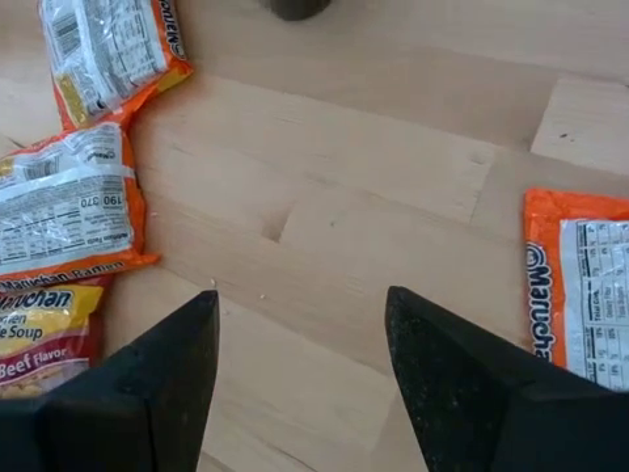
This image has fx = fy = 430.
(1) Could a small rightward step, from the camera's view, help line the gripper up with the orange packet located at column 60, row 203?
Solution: no
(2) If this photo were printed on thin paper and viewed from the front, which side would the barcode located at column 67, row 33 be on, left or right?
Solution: left
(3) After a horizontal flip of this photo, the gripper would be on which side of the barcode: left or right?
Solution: left
